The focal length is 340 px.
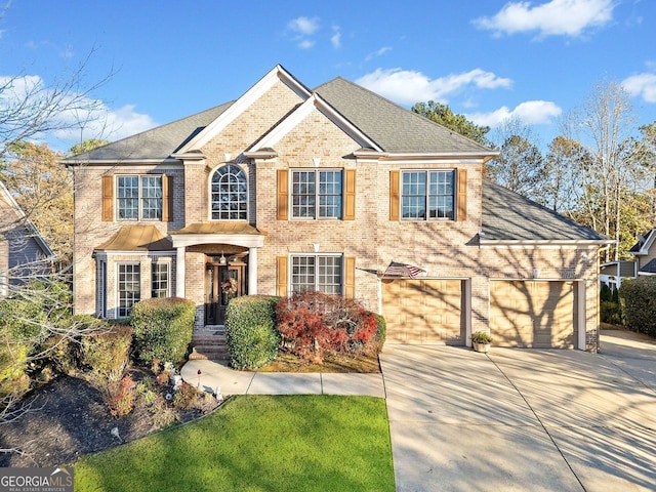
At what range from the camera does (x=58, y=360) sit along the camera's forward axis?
8.53 meters

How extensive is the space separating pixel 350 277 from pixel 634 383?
26.2 ft

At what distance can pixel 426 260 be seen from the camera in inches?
459

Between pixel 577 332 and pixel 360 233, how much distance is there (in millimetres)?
8112

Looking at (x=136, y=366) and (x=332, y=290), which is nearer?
(x=136, y=366)

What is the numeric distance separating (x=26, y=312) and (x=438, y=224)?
11.5 meters

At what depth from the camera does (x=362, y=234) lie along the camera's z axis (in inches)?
443

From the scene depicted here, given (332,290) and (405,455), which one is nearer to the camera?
(405,455)

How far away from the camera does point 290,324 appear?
29.7ft

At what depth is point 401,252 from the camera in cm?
1170

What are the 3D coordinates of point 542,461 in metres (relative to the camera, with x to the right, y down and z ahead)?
(3.54, 3.56, 5.60)

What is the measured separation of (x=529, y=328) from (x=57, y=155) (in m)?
18.0

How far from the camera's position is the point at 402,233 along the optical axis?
11.7 m

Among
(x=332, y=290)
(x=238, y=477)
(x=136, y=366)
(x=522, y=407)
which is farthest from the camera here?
(x=332, y=290)

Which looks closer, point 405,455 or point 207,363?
point 405,455

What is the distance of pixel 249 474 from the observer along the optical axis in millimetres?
5160

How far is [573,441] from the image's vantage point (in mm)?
6164

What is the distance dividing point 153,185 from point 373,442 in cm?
1107

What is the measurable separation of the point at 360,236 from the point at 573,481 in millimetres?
7693

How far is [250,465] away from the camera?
5.32m

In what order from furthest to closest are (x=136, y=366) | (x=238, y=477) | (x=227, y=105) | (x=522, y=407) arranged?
(x=227, y=105) → (x=136, y=366) → (x=522, y=407) → (x=238, y=477)

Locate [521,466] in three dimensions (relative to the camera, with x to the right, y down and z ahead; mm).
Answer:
(3106, 3551, 5457)

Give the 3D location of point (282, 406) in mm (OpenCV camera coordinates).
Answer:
(-935, 3288, 6957)
